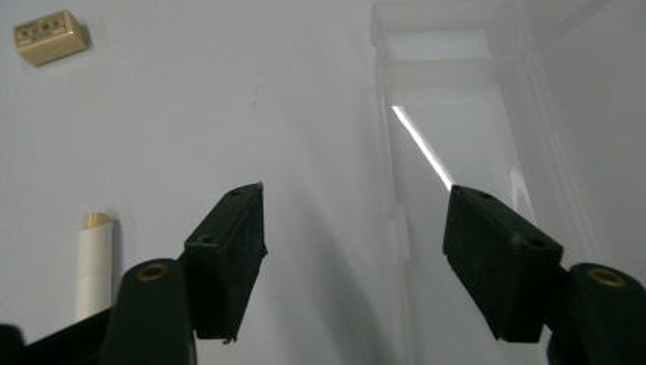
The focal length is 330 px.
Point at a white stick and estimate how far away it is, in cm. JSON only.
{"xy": [93, 274], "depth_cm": 14.9}
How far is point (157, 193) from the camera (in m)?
0.16
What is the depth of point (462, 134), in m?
0.17
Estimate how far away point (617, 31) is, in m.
0.19
